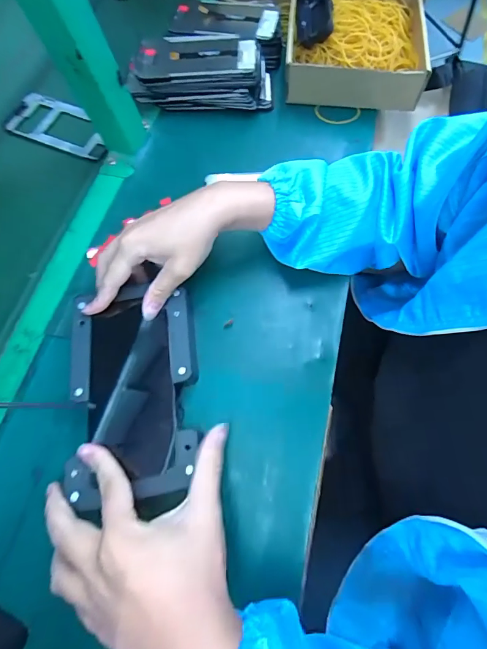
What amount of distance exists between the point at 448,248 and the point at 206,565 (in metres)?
0.31

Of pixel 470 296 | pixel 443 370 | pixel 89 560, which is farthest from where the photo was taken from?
pixel 89 560

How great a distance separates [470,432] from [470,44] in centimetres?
192.1

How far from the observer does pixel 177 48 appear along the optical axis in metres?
0.47

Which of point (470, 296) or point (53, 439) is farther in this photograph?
point (53, 439)

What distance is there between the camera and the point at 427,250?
37.2 centimetres

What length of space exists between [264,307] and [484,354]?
0.785ft

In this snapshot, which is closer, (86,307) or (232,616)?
(232,616)

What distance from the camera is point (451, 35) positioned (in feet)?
4.29

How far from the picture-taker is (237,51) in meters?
0.45

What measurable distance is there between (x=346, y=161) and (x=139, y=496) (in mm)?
371

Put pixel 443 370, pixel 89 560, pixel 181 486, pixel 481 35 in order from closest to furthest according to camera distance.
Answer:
pixel 443 370 → pixel 89 560 → pixel 181 486 → pixel 481 35

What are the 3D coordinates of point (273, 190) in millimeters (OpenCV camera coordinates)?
(32, -140, 365)

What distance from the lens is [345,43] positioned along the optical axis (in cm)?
42.9

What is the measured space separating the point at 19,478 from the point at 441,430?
1.240ft

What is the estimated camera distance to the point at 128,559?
0.32 m

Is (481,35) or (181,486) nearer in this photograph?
(181,486)

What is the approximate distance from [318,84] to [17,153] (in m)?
0.43

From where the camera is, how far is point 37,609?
1.352ft

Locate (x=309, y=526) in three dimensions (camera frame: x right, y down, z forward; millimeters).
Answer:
(65, 168, 396)

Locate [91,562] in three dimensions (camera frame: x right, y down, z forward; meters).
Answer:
(-0.101, 0.155, 0.340)

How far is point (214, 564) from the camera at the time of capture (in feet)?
1.03

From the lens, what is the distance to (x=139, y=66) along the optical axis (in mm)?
473
